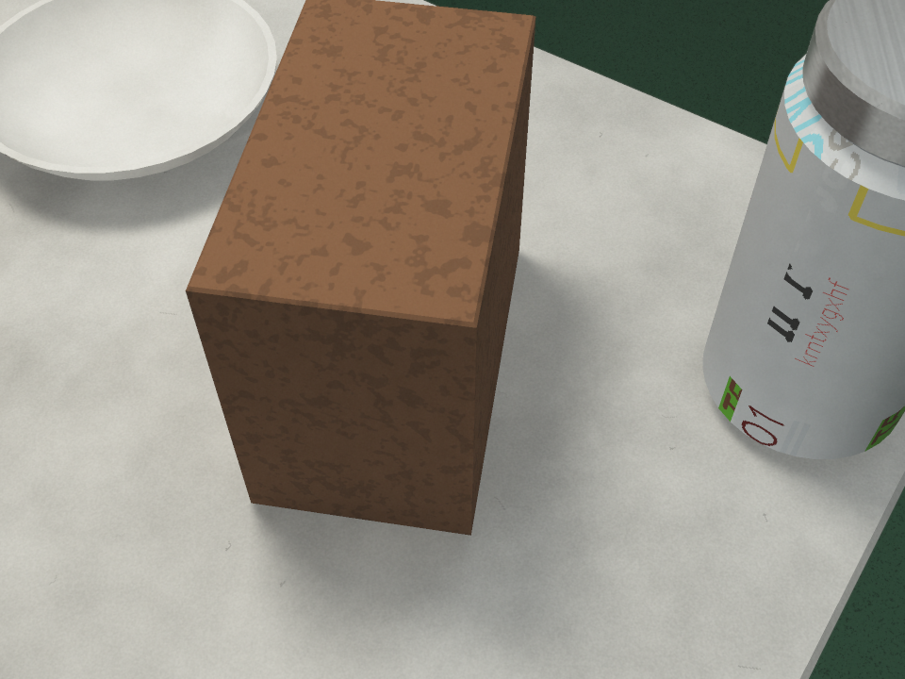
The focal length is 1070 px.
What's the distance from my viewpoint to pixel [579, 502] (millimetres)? 310 mm
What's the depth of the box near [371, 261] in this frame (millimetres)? 238 mm
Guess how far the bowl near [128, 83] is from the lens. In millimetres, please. 420 mm
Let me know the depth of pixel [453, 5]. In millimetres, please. 1857 mm
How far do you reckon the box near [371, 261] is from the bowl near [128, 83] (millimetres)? 228 mm
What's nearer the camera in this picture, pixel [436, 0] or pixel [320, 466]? Pixel [320, 466]
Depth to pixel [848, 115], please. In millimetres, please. 228 mm
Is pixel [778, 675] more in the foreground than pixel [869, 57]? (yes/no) No
